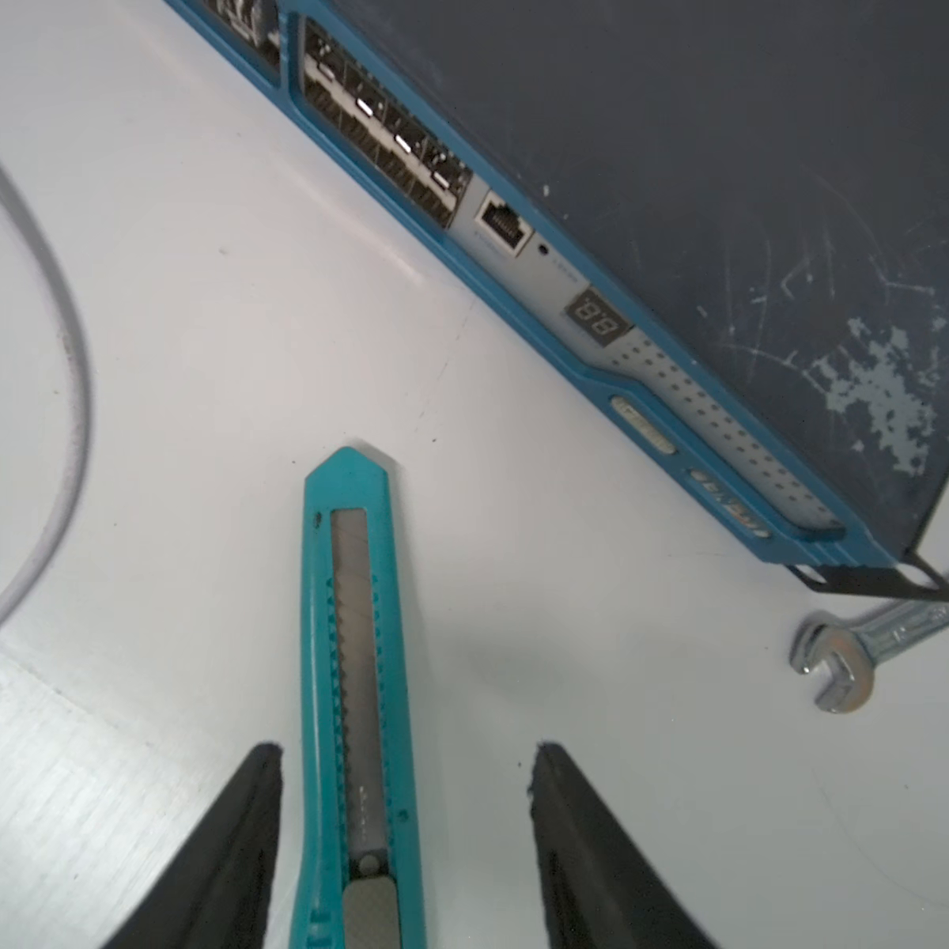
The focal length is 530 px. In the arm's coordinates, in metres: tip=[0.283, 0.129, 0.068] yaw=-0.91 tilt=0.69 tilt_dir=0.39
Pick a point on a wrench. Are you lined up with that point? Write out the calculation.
Wrench: at (857, 644)
Where the gripper would land if it went straight down: (370, 711)
Error right in the picture ≈ 0.164 m
Error up in the picture ≈ 0.013 m
Picture right, in the arm's axes = (cos(yaw), sin(yaw)) = (cos(-0.91), sin(-0.91)) = (0.614, -0.790)
Picture up, in the arm's axes = (-sin(yaw), cos(yaw)) = (0.790, 0.614)
Move = error right × picture right + error up × picture up = 0.164 × (0.614, -0.790) + 0.013 × (0.790, 0.614) = (0.111, -0.122) m
New position = tip + move = (0.283, 0.129) + (0.111, -0.122) = (0.394, 0.007) m
Distance to move = √(0.111² + (-0.122)²) = 0.165 m
Lined up (within 0.02 m)? 0.165 ≥ 0.02, so no
